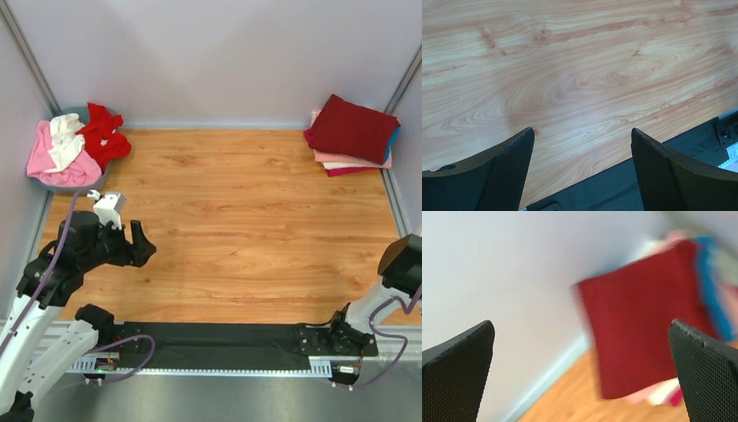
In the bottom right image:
**What advance is still needed to bring the fingertips level with the maroon shirt @ [643, 321]? Roughly is fine. Reply in plain English.**
The axial distance from the jaws to the maroon shirt @ [643, 321] is 8 inches.

**You're trying to reach the maroon shirt @ [643, 321]. Move left or right? Reply in plain English.**
The lateral correction needed for the maroon shirt @ [643, 321] is to the right.

